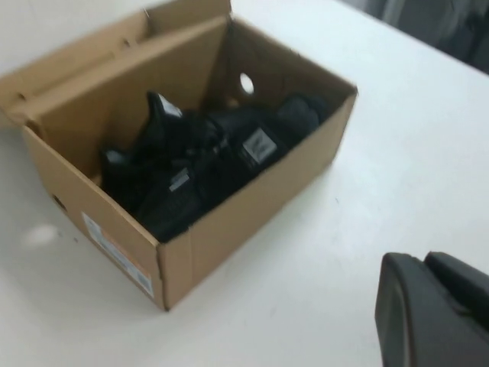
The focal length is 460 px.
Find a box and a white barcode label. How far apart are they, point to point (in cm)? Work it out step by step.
Box: at (75, 101), depth ≈ 51.8 cm
White barcode label: at (101, 237), depth ≈ 49.9 cm
Offset in the image plane ≈ 15.3 cm
Depth offset = 51.8 - 49.9 = 1.9 cm
Straight-line distance = √(offset in the image plane² + depth offset²) = √(15.3² + 1.9²) = 15.4 cm
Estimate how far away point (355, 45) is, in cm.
85.0
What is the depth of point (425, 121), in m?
0.72
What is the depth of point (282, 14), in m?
0.91
